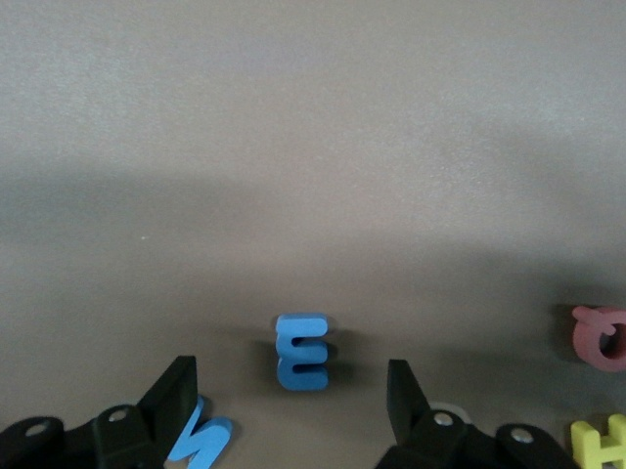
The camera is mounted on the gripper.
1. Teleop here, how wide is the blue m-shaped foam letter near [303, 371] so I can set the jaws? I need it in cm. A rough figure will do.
around 2 centimeters
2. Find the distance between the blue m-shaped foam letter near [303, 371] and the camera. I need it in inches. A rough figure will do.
around 7 inches
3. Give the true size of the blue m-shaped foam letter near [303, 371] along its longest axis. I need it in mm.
around 37 millimeters
